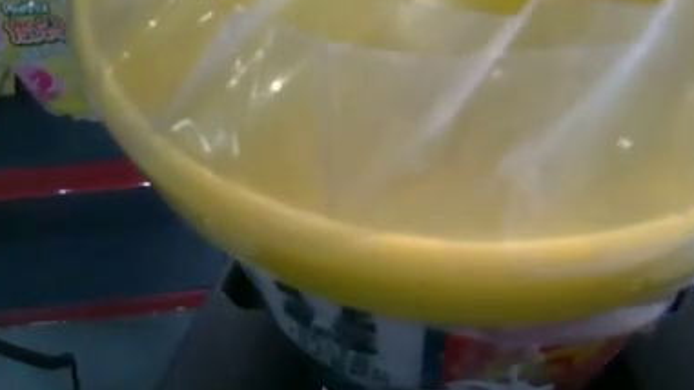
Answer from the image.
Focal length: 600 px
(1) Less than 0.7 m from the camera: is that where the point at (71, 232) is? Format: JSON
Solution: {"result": false}
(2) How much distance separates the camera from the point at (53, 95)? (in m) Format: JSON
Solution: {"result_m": 0.697}
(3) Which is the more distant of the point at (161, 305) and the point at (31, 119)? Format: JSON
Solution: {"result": "point at (161, 305)"}
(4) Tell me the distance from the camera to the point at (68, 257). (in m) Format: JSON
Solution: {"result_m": 1.082}
